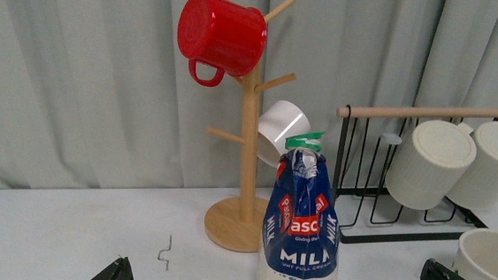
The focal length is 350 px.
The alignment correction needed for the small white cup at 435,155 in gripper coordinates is 22.2 cm right and 10.3 cm down.
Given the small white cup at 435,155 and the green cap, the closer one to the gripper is the green cap.
